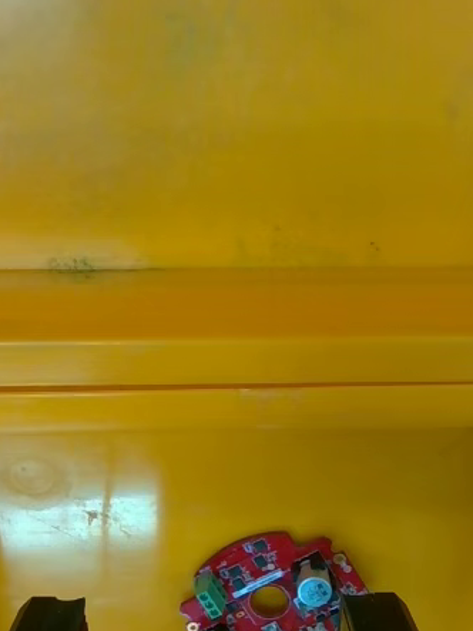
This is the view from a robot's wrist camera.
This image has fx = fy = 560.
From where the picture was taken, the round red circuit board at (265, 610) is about 0.276 m away.
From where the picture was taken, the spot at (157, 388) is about 0.170 m away.
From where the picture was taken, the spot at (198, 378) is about 0.169 m away.
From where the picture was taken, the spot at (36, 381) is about 0.167 m away.
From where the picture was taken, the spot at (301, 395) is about 0.172 m away.
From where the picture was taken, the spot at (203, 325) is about 0.175 m away.
